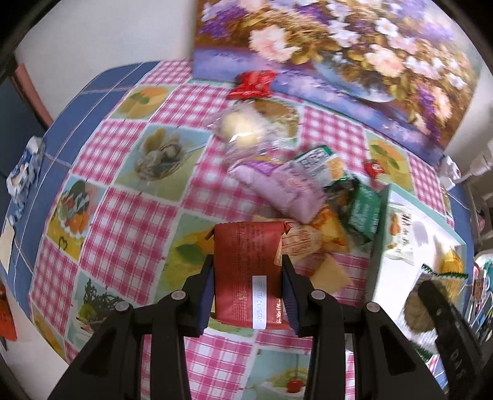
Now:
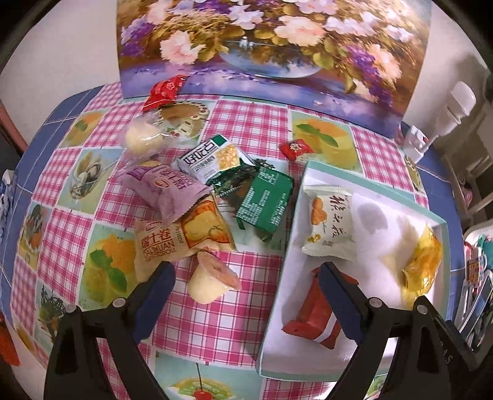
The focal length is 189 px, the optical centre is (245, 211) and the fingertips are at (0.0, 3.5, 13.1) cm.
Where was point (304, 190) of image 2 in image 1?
[388, 207]
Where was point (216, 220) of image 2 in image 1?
[336, 225]
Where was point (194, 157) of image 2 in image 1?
[308, 162]
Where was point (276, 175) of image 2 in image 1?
[372, 191]
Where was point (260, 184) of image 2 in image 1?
[362, 197]
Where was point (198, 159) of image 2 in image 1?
[312, 164]
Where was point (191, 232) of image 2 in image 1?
[326, 235]
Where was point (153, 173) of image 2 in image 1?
[284, 172]
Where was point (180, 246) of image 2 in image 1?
[314, 247]
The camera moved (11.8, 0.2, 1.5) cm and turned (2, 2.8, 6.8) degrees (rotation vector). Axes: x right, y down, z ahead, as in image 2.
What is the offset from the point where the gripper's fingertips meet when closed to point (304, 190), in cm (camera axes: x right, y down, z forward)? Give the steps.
In image 1: (388, 207)
Lens distortion: too large to triangulate
Estimated depth ≈ 21.5 cm
Right of the camera ≈ 7.0 cm
Down from the camera ≈ -2.4 cm
Offset = (right, down, depth) − fingertips = (7.0, -2.4, 21.5) − (0.0, 3.5, 13.1) = (7.0, -5.9, 8.4) cm
Would closing now pinch that exact spot? no
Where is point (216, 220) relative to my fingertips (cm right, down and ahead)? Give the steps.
In image 1: (336, 225)
Lens distortion: too large to triangulate
Estimated depth ≈ 17.3 cm
Right of the camera = (x − centre x) × depth ÷ focal length = (216 − 245) × 17.3 ÷ 189 = -2.7 cm
Down from the camera = (y − centre y) × depth ÷ focal length = (220 − 211) × 17.3 ÷ 189 = 0.8 cm
Offset = (right, down, depth) − fingertips = (-2.7, 0.8, 17.3) − (0.0, 3.5, 13.1) = (-2.7, -2.7, 4.2) cm
Would closing now pinch that exact spot? no
